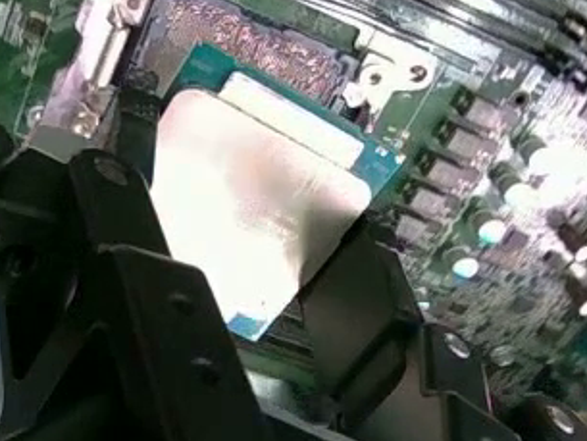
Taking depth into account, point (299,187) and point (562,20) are 111 mm apart.
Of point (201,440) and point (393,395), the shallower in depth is point (201,440).
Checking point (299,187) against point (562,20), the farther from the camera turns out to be point (562,20).
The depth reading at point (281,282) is 157 mm.
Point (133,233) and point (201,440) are 36 mm apart.
